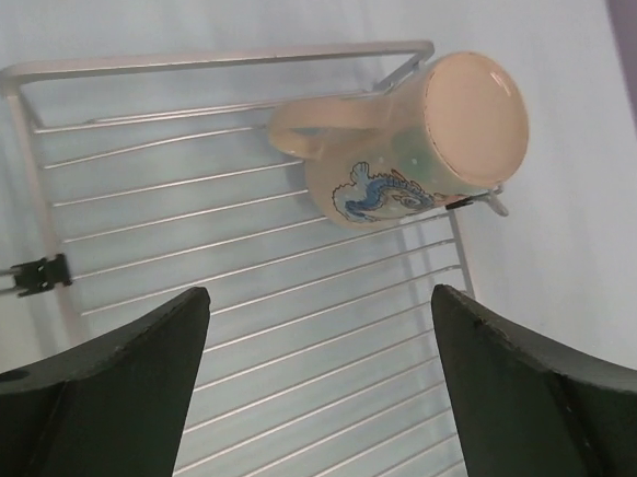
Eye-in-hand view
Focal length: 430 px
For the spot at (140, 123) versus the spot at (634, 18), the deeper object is the spot at (634, 18).
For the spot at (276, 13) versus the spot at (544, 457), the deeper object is the spot at (276, 13).
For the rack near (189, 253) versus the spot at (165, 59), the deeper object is the rack near (189, 253).
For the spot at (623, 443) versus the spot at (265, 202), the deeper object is the spot at (265, 202).
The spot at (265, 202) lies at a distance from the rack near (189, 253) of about 7.6 centimetres.
